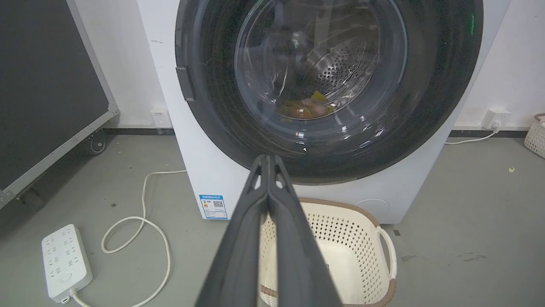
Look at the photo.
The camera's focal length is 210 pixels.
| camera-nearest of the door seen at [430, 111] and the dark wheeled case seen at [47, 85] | door |
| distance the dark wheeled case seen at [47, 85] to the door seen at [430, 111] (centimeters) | 118.0 |
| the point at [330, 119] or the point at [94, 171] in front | point at [330, 119] |
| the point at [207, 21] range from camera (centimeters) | 32.8 |
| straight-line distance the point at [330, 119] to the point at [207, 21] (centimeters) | 30.4 |
